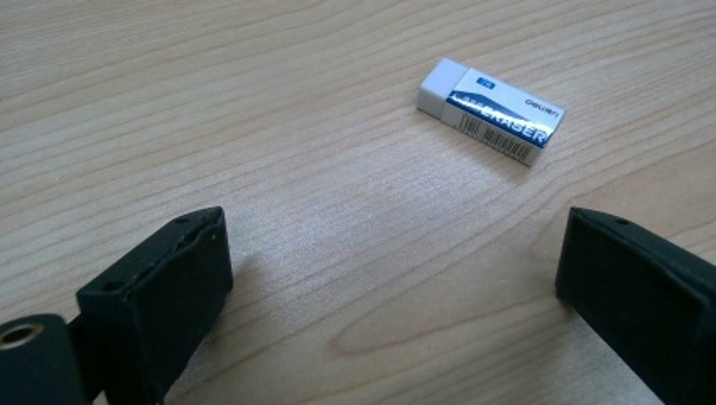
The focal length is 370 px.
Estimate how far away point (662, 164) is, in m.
0.12
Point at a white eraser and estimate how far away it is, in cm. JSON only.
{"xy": [509, 118], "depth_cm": 11.1}
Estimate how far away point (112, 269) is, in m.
0.06
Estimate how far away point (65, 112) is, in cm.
12.7
